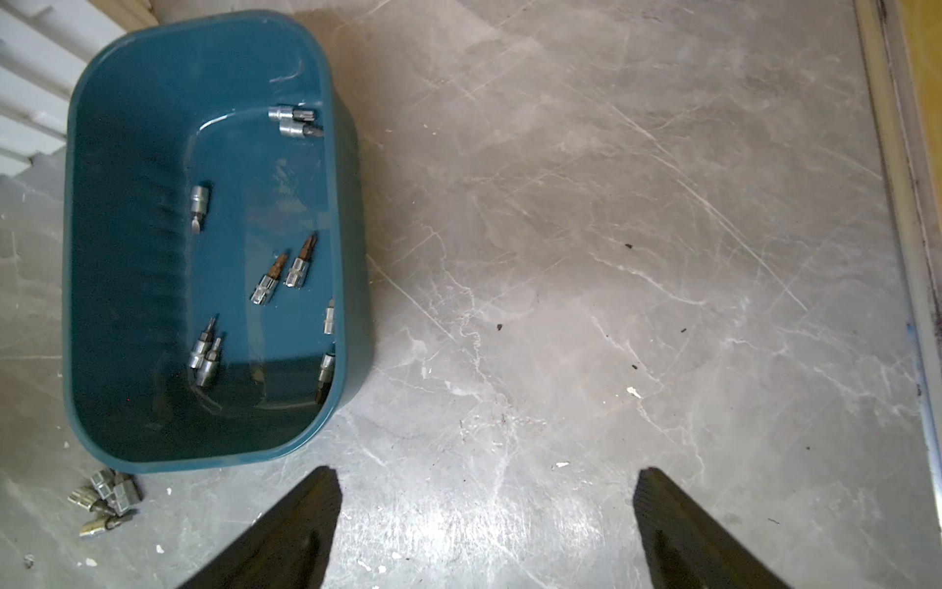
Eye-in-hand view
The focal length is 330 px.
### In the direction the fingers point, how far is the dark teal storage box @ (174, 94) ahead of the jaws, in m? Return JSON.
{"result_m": 0.20}

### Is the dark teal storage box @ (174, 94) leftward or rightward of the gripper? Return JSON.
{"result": "left"}

